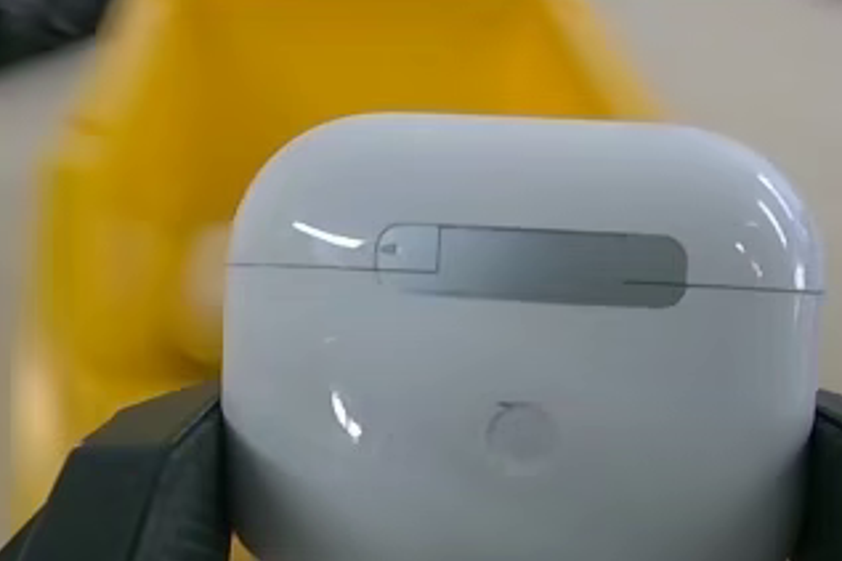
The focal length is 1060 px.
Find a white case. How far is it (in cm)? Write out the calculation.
Pixel: (521, 341)
Opposite edges: (223, 359), (815, 380)
Size in the image = sqrt((815 - 223)^2 + (380 - 359)^2) = 592 px
Actual size ≈ 5.0 cm
Distance from the camera = focal length * actual size / size in the image = 1060 * 5.0 / 592 = 9.0 cm
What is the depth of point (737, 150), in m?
0.089
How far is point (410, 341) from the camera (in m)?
0.088
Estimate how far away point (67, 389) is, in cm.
19.1
